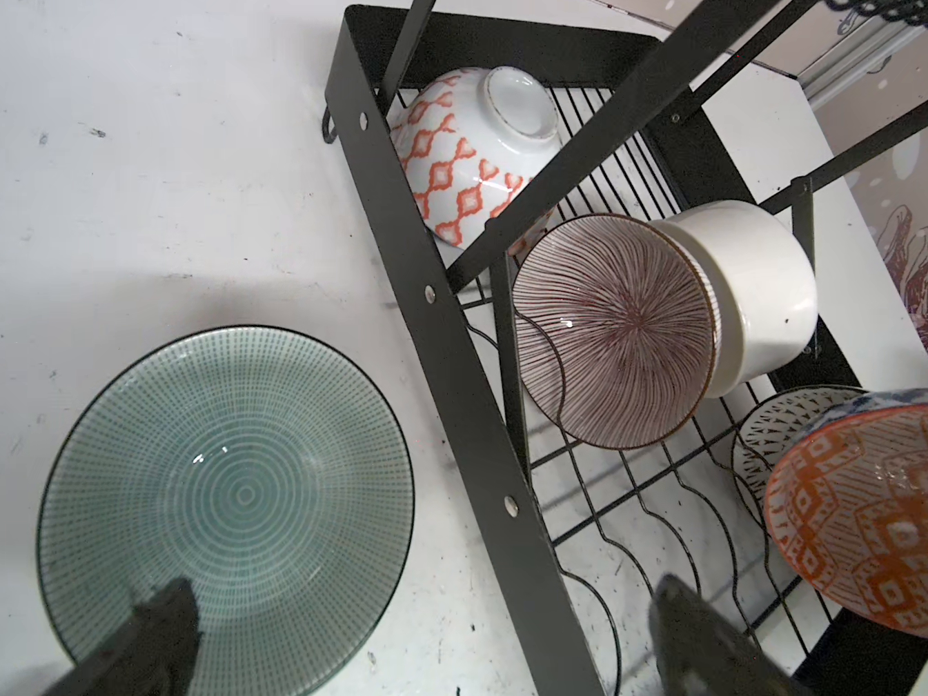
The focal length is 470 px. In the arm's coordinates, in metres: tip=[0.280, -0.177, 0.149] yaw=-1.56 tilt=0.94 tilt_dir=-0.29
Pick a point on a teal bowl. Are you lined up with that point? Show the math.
Teal bowl: pixel (233, 466)
Where the gripper would land if lowered straight down: (318, 579)
Offset right in the image ≈ -0.036 m
Offset up in the image ≈ 0.039 m
Image right, in the arm's axes = (cos(yaw), sin(yaw)) = (cos(-1.56), sin(-1.56)) = (0.011, -1.000)
Image up, in the arm's axes = (-sin(yaw), cos(yaw)) = (1.000, 0.011)
Move = offset right × image right + offset up × image up = -0.036 × (0.011, -1.000) + 0.039 × (1.000, 0.011) = (0.039, 0.036) m
New position = tip + move = (0.280, -0.177) + (0.039, 0.036) = (0.319, -0.141) m
Length of the move = √(0.039² + 0.036²) = 0.053 m
Lined up (within 0.02 m)? 0.053 ≥ 0.02, so no
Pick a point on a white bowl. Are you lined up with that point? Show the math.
White bowl: pixel (748, 253)
Where the gripper would land if lowered straight down: (318, 579)
Offset right in the image ≈ 0.199 m
Offset up in the image ≈ 0.142 m
Image right, in the arm's axes = (cos(yaw), sin(yaw)) = (cos(-1.56), sin(-1.56)) = (0.011, -1.000)
Image up, in the arm's axes = (-sin(yaw), cos(yaw)) = (1.000, 0.011)
Move = offset right × image right + offset up × image up = 0.199 × (0.011, -1.000) + 0.142 × (1.000, 0.011) = (0.144, -0.197) m
New position = tip + move = (0.280, -0.177) + (0.144, -0.197) = (0.424, -0.374) m
Length of the move = √(0.144² + (-0.197)²) = 0.244 m
Lined up (within 0.02 m)? 0.244 ≥ 0.02, so no
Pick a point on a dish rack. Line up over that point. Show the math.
Dish rack: pixel (592, 518)
Where the gripper would land if lowered straight down: (318, 579)
Offset right in the image ≈ 0.158 m
Offset up in the image ≈ 0.025 m
Image right, in the arm's axes = (cos(yaw), sin(yaw)) = (cos(-1.56), sin(-1.56)) = (0.011, -1.000)
Image up, in the arm's axes = (-sin(yaw), cos(yaw)) = (1.000, 0.011)
Move = offset right × image right + offset up × image up = 0.158 × (0.011, -1.000) + 0.025 × (1.000, 0.011) = (0.027, -0.158) m
New position = tip + move = (0.280, -0.177) + (0.027, -0.158) = (0.307, -0.335) m
Length of the move = √(0.027² + (-0.158)²) = 0.160 m
Lined up before moving (within 0.02 m)? 0.160 ≥ 0.02, so no
